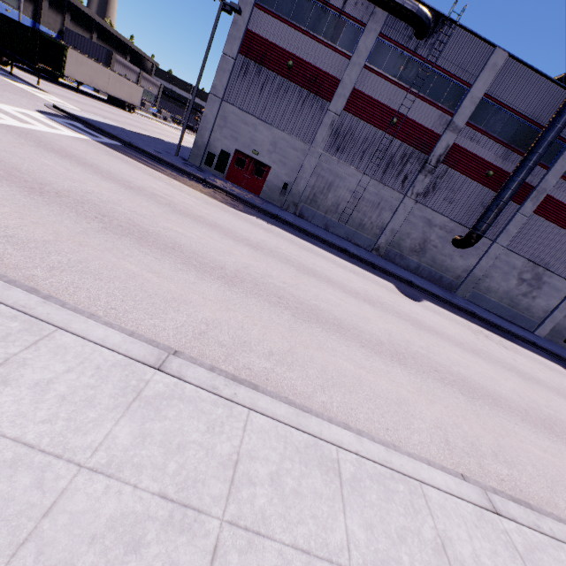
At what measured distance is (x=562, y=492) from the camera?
562 cm

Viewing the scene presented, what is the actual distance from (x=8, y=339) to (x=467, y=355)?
42.4 ft

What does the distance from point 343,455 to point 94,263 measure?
527 cm

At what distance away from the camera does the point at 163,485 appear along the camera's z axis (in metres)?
2.46

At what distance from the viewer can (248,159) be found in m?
21.6

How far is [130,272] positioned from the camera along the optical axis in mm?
5562

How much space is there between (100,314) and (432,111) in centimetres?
2354

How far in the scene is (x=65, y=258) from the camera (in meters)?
5.04

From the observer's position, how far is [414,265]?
23.3 metres

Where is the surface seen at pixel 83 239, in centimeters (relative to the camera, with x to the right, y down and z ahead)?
(-414, -91, 587)

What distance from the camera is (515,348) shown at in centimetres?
1612

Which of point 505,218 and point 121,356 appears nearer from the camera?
point 121,356

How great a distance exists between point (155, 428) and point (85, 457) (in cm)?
60

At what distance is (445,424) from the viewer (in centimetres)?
588

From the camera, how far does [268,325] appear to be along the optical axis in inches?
243

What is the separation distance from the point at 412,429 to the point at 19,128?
52.0 feet

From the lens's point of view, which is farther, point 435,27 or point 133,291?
point 435,27

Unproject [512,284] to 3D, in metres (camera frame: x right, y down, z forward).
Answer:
(18.85, 0.11, 23.25)

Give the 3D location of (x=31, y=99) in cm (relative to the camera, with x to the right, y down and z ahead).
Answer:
(-1482, -1081, 1667)

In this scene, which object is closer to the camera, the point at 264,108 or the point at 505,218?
the point at 264,108

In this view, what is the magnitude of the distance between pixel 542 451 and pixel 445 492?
5.05 m

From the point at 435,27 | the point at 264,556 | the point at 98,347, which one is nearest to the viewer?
the point at 264,556

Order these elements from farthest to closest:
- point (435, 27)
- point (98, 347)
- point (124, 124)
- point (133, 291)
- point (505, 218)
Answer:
point (124, 124) > point (505, 218) > point (435, 27) > point (133, 291) > point (98, 347)
